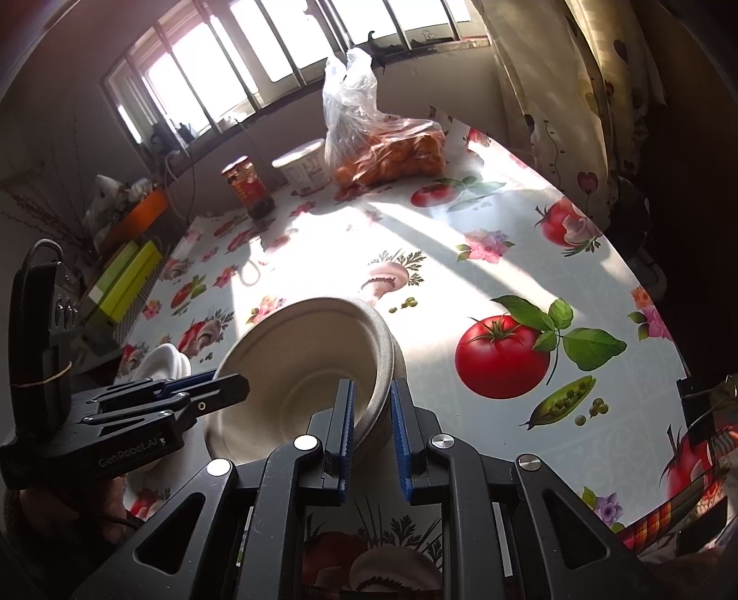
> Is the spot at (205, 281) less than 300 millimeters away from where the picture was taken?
no
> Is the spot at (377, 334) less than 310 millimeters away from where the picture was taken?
yes
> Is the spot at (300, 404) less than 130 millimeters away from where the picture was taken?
no
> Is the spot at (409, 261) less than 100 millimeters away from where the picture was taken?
no
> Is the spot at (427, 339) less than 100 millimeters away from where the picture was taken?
no
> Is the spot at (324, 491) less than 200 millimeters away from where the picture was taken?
yes
